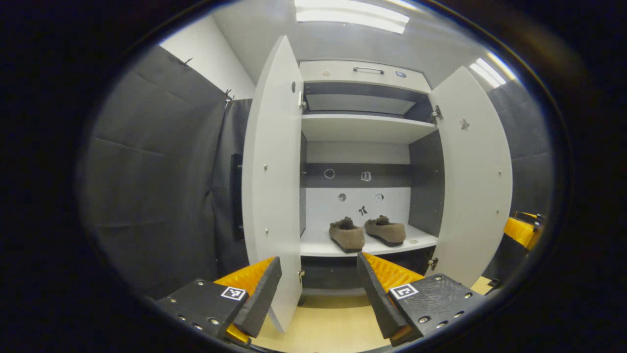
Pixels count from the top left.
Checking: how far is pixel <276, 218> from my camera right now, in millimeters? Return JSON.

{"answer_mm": 261}

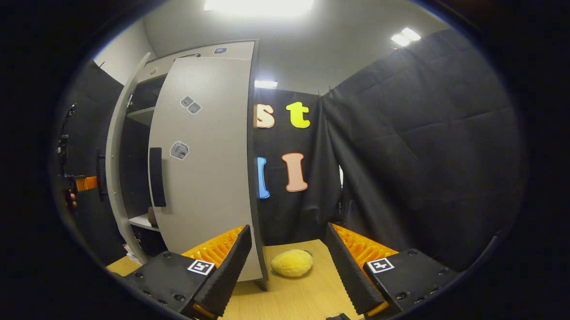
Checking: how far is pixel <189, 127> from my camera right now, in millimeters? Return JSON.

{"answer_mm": 366}

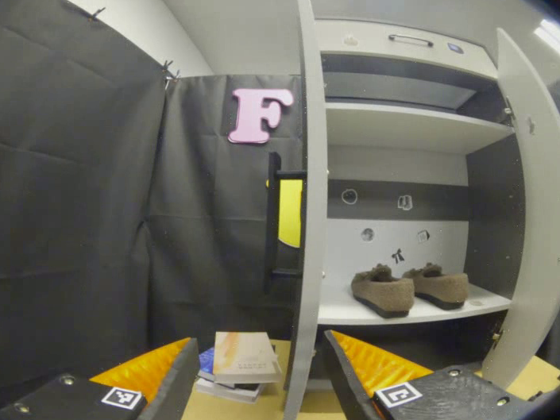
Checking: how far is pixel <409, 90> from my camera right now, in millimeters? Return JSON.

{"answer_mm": 606}

